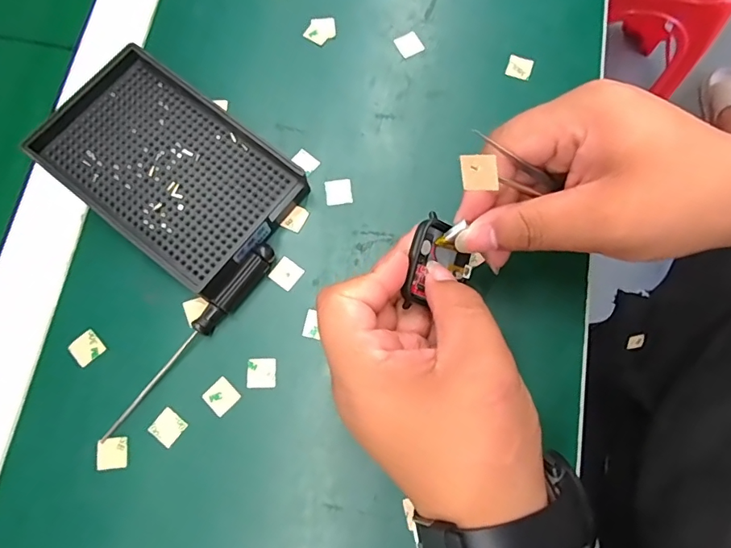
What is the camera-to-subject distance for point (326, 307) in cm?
20.3

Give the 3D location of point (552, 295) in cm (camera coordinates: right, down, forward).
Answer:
(11.0, 1.3, 27.8)

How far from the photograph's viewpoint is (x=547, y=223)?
209 mm

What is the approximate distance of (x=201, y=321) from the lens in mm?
254

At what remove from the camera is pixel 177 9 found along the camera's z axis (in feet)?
1.046

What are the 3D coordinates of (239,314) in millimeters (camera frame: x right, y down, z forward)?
(-71, 23, 266)

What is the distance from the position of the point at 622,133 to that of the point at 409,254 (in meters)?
0.102

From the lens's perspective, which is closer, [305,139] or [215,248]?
[215,248]

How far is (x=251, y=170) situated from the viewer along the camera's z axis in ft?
0.899

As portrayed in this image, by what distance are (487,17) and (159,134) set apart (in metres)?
0.225

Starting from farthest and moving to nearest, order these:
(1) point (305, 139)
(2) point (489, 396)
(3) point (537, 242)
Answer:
1. (1) point (305, 139)
2. (3) point (537, 242)
3. (2) point (489, 396)

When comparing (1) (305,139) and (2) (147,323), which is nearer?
(2) (147,323)

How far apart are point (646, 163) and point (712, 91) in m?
1.199

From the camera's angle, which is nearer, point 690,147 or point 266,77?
point 690,147

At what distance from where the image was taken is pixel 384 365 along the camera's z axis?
190 mm

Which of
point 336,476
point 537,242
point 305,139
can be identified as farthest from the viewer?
point 305,139

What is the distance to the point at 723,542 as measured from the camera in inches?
7.69

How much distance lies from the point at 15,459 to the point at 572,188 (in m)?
0.313

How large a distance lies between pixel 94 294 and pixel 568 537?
0.874ft

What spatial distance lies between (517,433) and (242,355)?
0.150 m

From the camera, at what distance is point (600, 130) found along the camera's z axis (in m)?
0.193

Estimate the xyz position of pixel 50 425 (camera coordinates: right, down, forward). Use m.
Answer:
(-0.170, 0.082, 0.255)

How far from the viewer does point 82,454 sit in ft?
0.825
